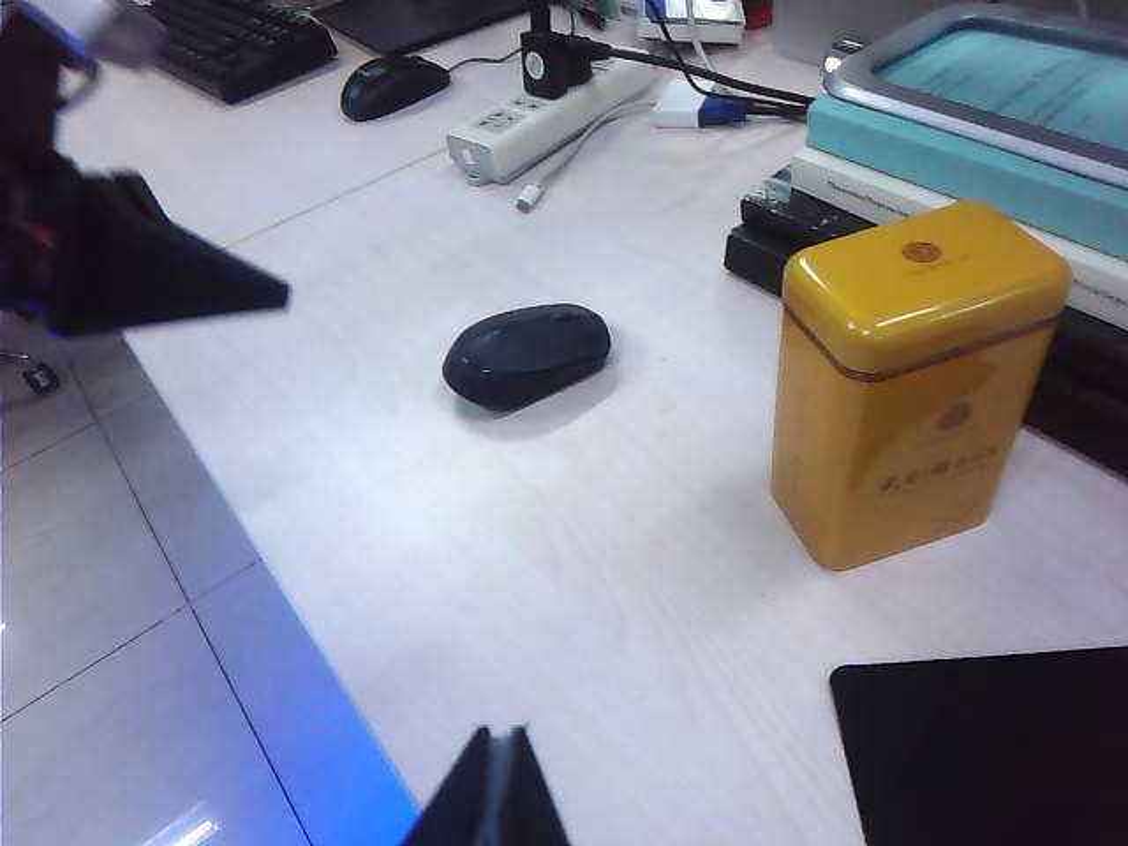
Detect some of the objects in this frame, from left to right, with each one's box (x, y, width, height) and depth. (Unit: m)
black keyboard: [145, 0, 192, 104]; 0.875 m
black computer mouse: [340, 56, 109, 66]; 0.763 m
black computer mouse: [442, 305, 168, 106]; 0.437 m
white power strip: [448, 58, 204, 127]; 0.625 m
white USB cable: [516, 100, 140, 113]; 0.611 m
black power plug: [520, 30, 53, 70]; 0.648 m
yellow tin box: [772, 201, 298, 368]; 0.267 m
white box: [790, 146, 338, 184]; 0.365 m
teal box: [807, 95, 321, 164]; 0.369 m
black mouse pad: [830, 647, 298, 199]; 0.287 m

